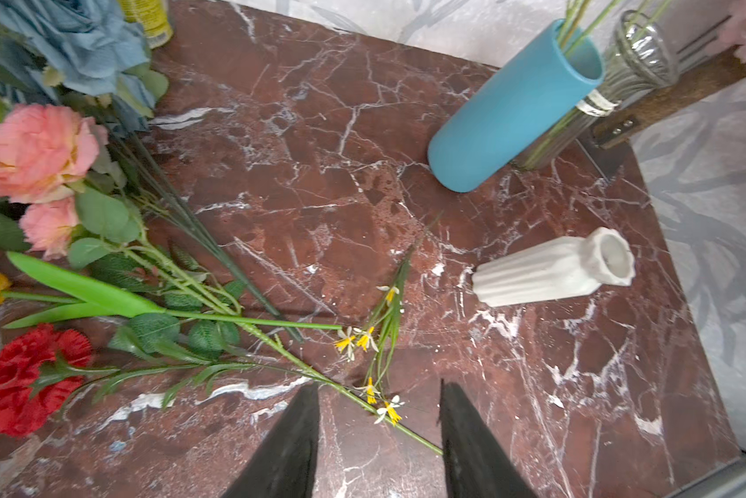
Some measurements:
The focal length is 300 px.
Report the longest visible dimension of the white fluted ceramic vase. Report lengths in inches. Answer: 7.1
